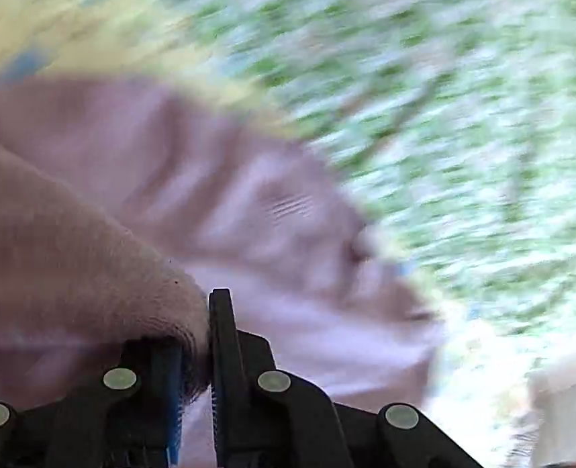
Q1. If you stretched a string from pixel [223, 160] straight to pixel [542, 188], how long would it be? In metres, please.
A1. Approximately 0.439 metres.

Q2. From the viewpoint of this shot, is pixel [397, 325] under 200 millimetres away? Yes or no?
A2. no

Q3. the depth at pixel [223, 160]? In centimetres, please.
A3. That's 32.1 centimetres.

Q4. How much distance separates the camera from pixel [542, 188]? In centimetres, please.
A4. About 48.9 centimetres from the camera.

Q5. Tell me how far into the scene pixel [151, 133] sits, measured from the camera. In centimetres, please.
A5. 27.5 centimetres, roughly.

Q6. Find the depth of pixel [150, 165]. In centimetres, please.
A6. About 27.0 centimetres.

